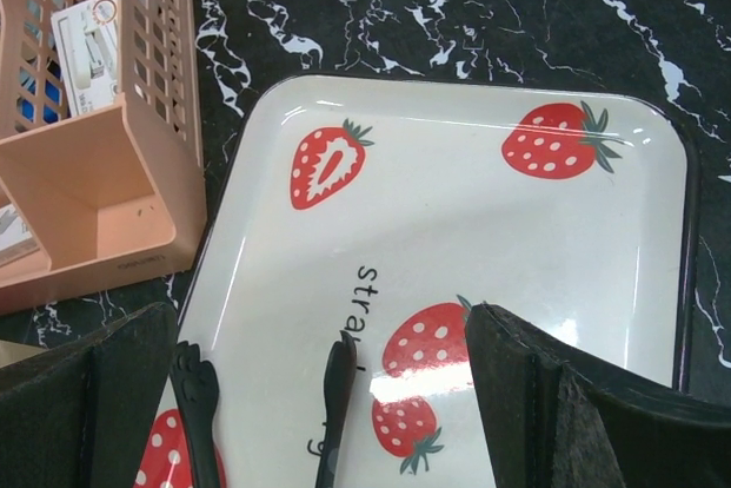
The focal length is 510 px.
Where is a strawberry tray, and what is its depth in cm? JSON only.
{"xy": [429, 198], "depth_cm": 30.0}
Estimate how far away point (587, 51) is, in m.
0.31
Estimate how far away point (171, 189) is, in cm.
29.2
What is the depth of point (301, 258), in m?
0.31
